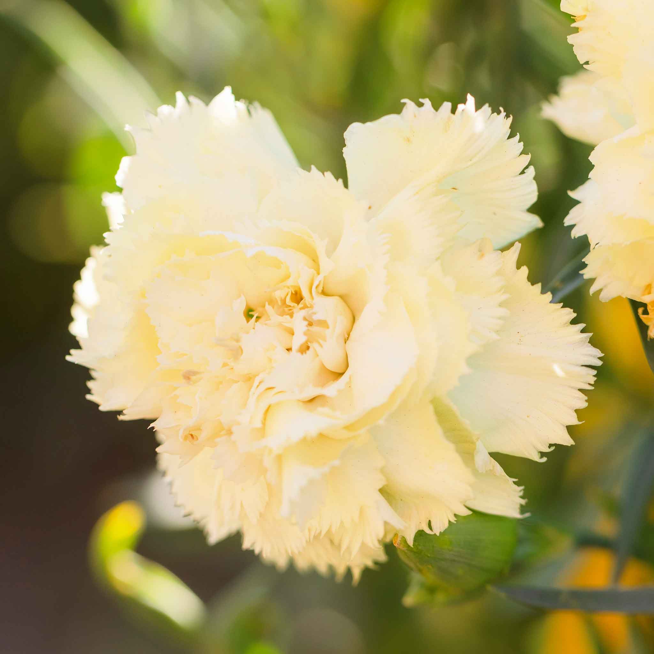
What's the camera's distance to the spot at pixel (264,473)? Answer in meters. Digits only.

0.12

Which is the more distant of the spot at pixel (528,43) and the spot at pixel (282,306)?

spot at pixel (528,43)

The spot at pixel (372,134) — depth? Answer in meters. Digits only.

0.12

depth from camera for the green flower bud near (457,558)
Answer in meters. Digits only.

0.12

